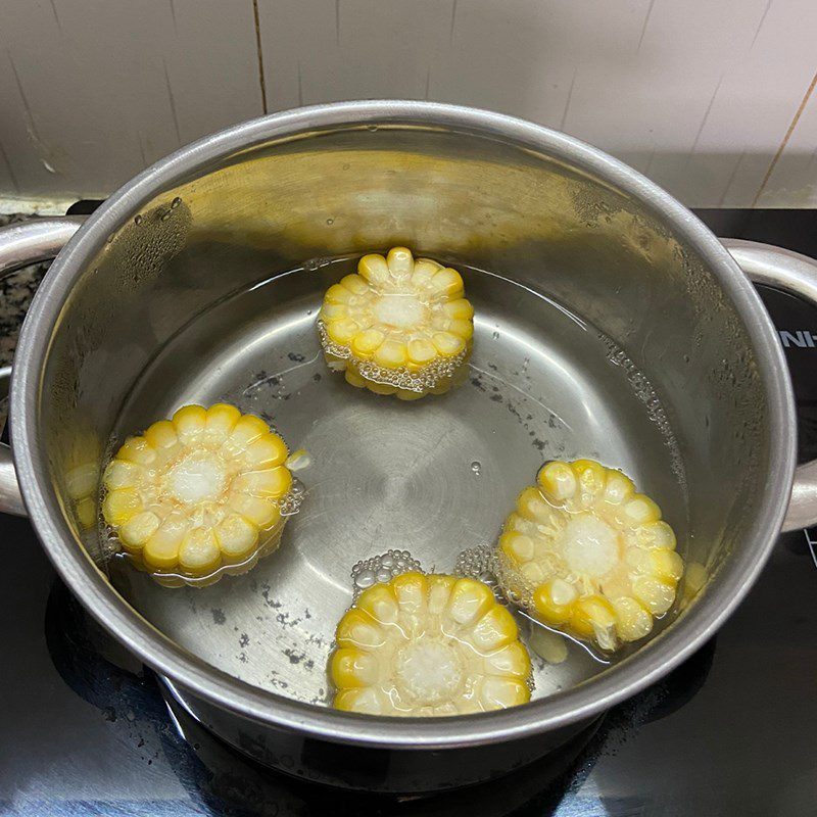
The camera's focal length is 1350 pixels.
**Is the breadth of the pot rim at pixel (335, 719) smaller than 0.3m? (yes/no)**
Yes.

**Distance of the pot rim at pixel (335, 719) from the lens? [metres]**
0.331m.

